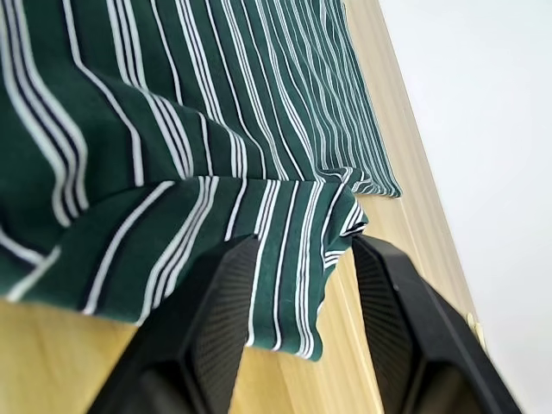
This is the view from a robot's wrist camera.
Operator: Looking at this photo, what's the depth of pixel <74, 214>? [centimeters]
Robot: ~9 centimeters
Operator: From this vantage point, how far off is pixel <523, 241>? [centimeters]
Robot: ~60 centimeters
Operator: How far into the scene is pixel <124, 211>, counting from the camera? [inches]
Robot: ~4 inches
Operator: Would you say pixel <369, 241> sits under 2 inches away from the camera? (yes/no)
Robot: no
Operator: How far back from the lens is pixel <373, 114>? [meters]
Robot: ~0.43 meters
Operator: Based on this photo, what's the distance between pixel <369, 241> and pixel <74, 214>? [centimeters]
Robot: ~10 centimeters
